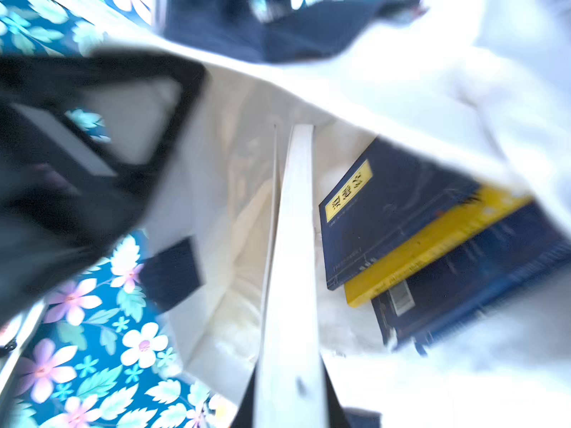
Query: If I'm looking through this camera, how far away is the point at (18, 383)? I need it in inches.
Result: Approximately 18.0 inches.
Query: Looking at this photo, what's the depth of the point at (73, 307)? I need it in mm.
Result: 513 millimeters, roughly.
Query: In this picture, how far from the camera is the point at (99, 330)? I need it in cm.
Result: The point at (99, 330) sits about 53.6 centimeters away.
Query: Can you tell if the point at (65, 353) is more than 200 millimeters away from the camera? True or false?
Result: True.
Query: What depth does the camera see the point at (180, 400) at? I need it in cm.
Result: Roughly 60.9 centimeters.
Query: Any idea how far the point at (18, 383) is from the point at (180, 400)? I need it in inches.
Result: About 12.6 inches apart.
